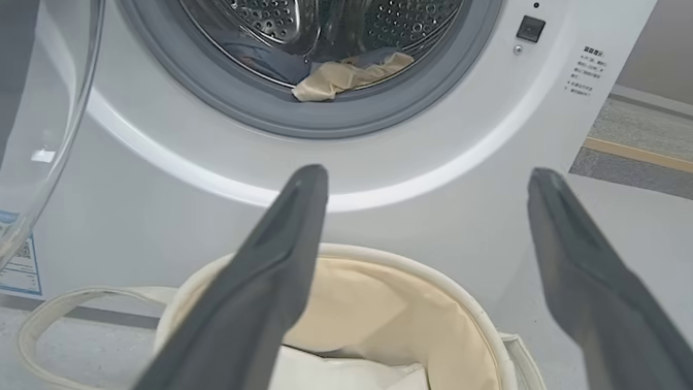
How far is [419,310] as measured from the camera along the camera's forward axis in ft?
1.894

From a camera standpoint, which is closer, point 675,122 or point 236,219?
point 236,219

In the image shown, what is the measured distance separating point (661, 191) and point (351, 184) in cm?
107.0

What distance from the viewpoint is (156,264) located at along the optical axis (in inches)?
24.13

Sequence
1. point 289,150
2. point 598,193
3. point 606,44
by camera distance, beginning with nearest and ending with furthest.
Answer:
1. point 606,44
2. point 289,150
3. point 598,193

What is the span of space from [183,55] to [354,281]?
28.4cm

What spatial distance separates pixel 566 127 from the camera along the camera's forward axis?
1.547 feet

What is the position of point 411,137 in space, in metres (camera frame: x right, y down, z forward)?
(0.066, -0.058, 0.514)

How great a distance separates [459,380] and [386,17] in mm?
521

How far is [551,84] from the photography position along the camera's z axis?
44.4 centimetres

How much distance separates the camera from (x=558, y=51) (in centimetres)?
43.3

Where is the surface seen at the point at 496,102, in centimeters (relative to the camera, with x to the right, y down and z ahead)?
(14.7, -9.0, 47.9)

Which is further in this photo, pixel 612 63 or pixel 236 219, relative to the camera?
pixel 236 219

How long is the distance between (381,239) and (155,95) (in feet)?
0.878

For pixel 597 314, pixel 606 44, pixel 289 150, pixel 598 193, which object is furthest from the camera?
pixel 598 193

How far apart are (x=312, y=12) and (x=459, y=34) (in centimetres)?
39.2

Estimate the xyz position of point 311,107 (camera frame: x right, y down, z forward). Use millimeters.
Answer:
(-35, -91, 537)

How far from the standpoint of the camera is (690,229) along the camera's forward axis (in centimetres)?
111.4

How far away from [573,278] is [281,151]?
18.73 inches

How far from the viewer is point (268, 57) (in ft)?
1.883

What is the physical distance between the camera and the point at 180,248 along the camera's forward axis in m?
0.594

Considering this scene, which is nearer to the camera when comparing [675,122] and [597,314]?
[597,314]

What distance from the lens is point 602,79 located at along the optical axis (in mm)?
437
